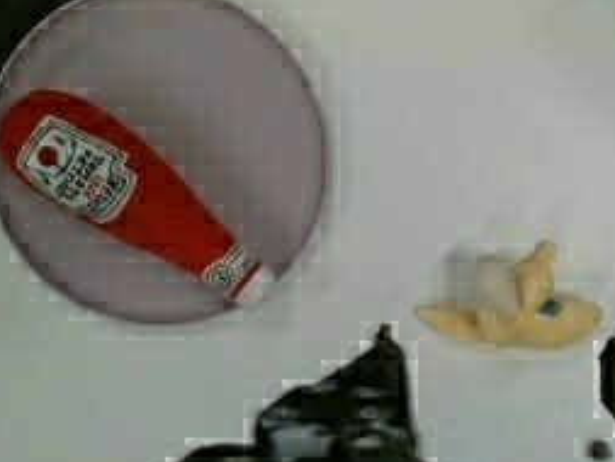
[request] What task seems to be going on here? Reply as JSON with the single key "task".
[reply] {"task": "possibly picking up or sorting toy food items"}
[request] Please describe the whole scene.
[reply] A red ketchup bottle, which looks like a soft toy, lies on a round greyish plate at the left. To the right, a pale yellow item like a peeled banana with a blue spot sits on a plain white surface. Dark gripper parts show along the bottom and right edges.
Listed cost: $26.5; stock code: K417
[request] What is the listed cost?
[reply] The listed cost is $26.5.
[request] I need to know: is the banana near (509, 310) over 0.24 meters from the camera?
[reply] yes
[request] What's the depth to the surface at (183, 261)? Roughly is fine.
[reply] about 0.53 meters
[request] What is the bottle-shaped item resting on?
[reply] A round greyish plate
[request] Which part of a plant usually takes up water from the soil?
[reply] The roots
